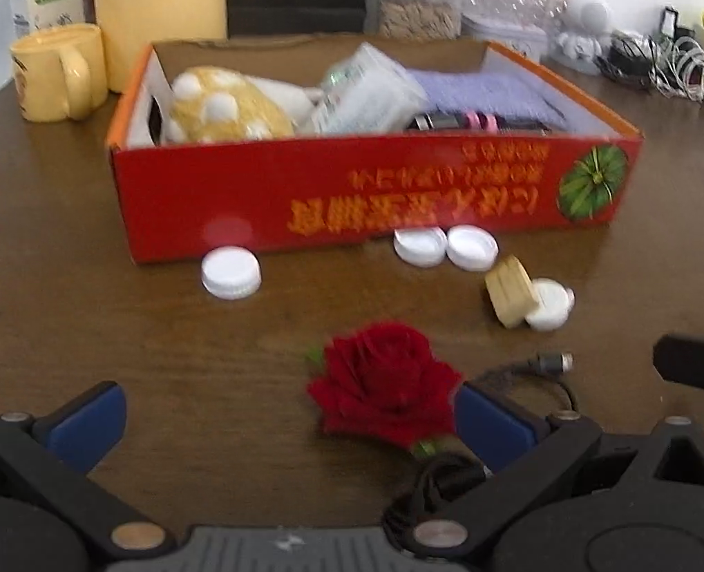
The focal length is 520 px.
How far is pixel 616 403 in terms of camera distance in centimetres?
22.2

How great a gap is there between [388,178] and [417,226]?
0.040m

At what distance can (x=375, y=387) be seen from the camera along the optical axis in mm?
189

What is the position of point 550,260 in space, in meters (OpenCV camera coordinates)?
(0.123, -0.014, 0.301)

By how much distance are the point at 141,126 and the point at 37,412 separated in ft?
0.575

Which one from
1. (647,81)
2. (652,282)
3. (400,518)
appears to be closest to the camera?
(400,518)

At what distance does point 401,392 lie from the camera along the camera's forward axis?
18.8 cm

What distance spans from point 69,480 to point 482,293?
0.778 ft

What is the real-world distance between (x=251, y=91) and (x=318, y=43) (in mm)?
158

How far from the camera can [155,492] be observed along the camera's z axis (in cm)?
17.2

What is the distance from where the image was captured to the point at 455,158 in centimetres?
26.7

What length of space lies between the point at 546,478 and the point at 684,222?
1.259 ft

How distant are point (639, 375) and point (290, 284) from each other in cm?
19.1

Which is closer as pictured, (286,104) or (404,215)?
(404,215)

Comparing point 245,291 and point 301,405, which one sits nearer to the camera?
point 301,405

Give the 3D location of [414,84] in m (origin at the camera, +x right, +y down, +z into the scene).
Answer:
(0.042, -0.127, 0.309)

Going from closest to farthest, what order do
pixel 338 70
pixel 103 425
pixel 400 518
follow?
1. pixel 103 425
2. pixel 400 518
3. pixel 338 70

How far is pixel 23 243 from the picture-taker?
0.273m

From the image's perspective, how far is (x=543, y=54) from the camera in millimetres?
705

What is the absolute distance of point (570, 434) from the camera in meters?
0.089

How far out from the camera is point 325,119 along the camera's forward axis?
30.8cm

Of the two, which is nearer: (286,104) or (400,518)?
(400,518)

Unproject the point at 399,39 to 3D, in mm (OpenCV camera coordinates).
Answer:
(48, -224, 434)
